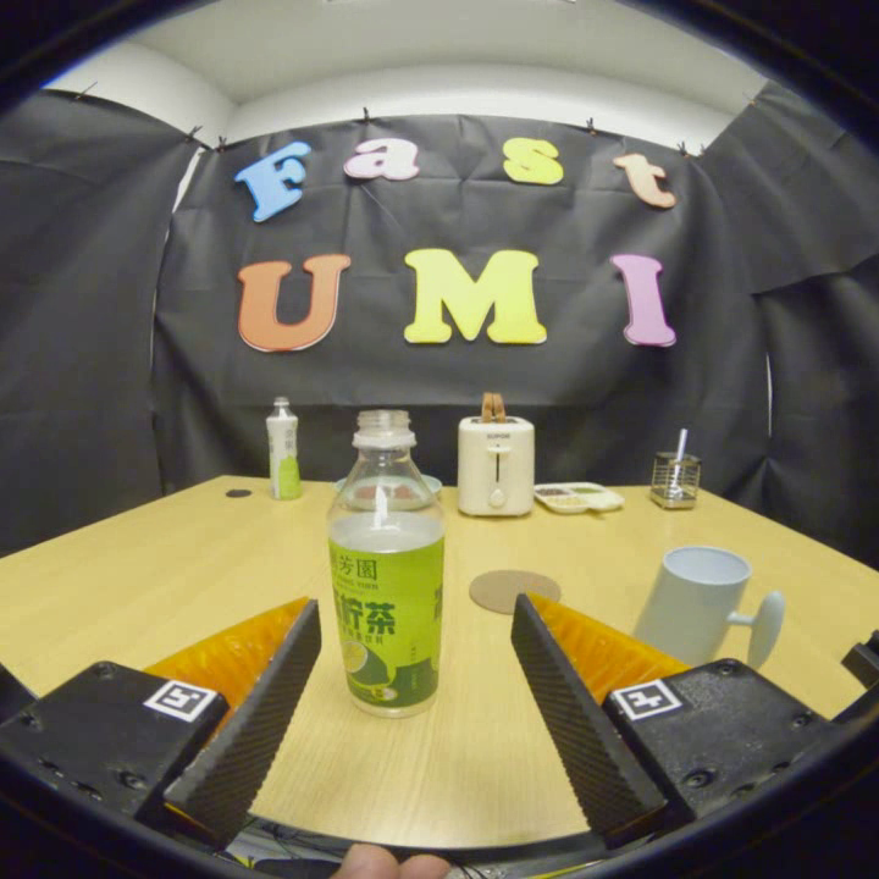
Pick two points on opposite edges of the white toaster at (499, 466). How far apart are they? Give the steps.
Actual span ≈ 12.2 cm
Edge pixels: (458, 466), (534, 466)
Span in pixels = 534 - 458 = 76 px
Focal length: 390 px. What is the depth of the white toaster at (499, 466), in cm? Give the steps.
Depth = focal length * actual span / span in pixels = 390 * 12.2 / 76 = 62.6 cm
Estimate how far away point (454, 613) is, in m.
0.33
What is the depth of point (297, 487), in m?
0.71
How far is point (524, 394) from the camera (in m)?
0.90
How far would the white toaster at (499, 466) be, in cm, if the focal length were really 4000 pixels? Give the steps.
Depth = focal length * actual span / span in pixels = 4000 * 12.2 / 76 = 642.1 cm
